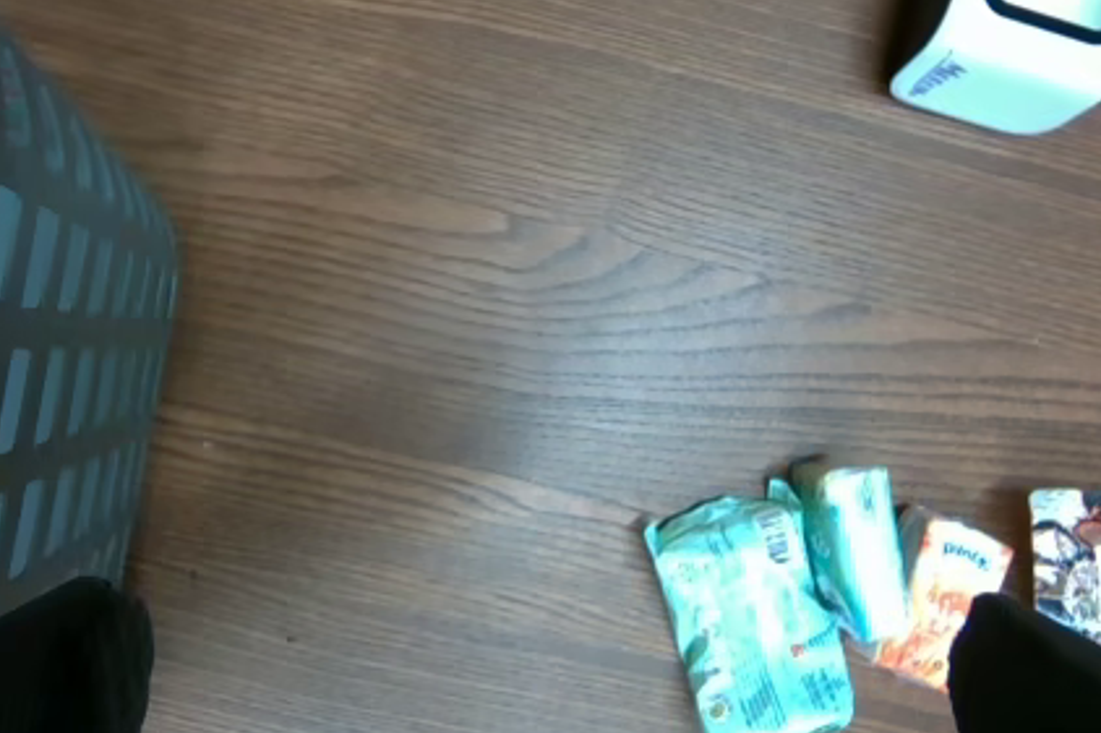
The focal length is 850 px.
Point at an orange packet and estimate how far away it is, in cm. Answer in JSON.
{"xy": [958, 559], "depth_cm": 39.5}
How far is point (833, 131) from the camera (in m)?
0.427
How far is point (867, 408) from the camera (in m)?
0.424
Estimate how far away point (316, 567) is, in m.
0.393
